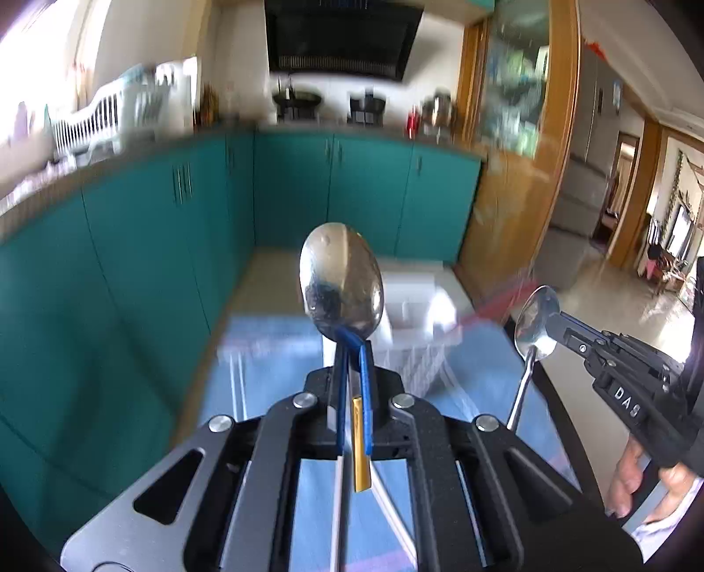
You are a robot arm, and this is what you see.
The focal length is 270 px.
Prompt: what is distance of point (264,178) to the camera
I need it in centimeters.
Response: 134.9 centimeters

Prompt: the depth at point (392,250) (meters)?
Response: 1.645 meters

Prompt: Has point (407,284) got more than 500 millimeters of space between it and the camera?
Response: no

